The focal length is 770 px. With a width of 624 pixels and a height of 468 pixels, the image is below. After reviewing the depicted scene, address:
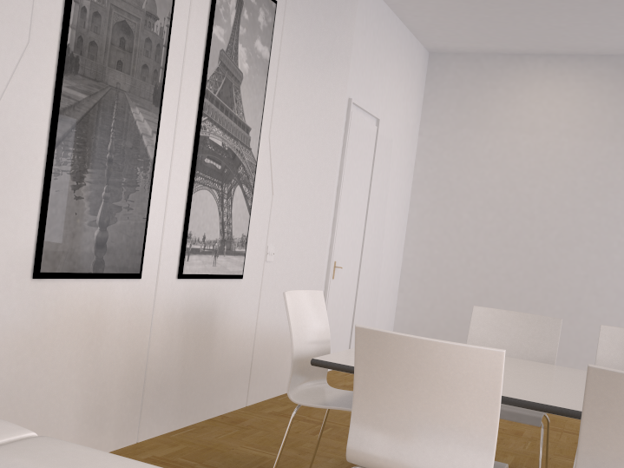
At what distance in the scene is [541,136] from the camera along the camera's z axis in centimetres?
857

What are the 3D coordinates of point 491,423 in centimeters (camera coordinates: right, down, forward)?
(55, 58, 240)

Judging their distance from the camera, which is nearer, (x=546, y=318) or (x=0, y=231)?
(x=0, y=231)

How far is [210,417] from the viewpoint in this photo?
473cm

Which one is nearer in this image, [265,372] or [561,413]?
[561,413]

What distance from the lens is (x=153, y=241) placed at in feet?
12.9

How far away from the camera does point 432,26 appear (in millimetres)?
8032

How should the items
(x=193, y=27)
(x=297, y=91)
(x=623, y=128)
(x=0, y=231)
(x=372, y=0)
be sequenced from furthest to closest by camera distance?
(x=623, y=128) → (x=372, y=0) → (x=297, y=91) → (x=193, y=27) → (x=0, y=231)

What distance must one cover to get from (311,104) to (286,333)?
66.7 inches

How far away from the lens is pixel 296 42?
17.3 feet

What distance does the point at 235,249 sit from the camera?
4.75 m

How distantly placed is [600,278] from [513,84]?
2301 mm

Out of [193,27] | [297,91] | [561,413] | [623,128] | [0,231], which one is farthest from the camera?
[623,128]

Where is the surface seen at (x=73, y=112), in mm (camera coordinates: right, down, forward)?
(-1016, -518, 3233)

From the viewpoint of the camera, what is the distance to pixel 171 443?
4.08 m

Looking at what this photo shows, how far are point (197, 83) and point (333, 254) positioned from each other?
2.98m

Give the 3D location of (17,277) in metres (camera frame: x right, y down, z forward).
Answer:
(-1.19, 0.18, 3.05)

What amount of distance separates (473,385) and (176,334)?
225 cm

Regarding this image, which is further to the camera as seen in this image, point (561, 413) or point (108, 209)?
point (108, 209)

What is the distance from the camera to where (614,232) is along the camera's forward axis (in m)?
8.25

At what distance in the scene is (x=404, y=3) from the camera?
7.37m

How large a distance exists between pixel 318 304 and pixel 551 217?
5.34m

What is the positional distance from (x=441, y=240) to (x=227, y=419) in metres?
4.73
